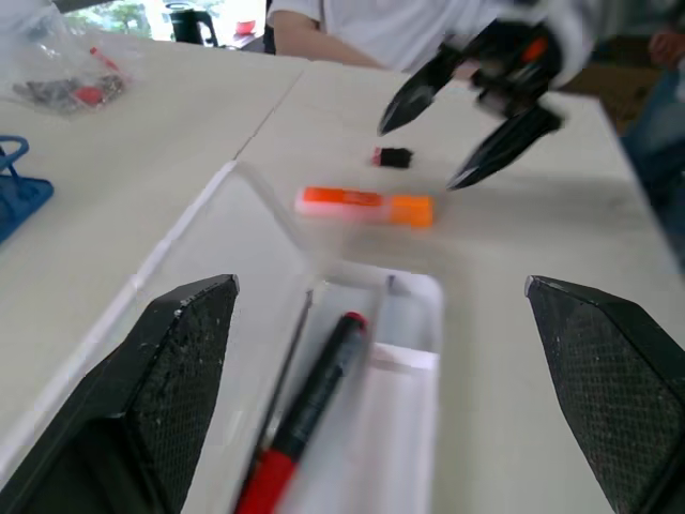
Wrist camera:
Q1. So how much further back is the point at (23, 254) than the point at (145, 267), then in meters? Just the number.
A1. 0.136

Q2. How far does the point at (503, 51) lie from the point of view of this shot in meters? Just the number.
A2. 0.268

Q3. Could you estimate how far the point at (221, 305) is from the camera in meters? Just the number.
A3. 0.091

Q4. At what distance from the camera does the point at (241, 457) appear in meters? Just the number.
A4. 0.203

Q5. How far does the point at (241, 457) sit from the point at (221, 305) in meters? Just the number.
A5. 0.143

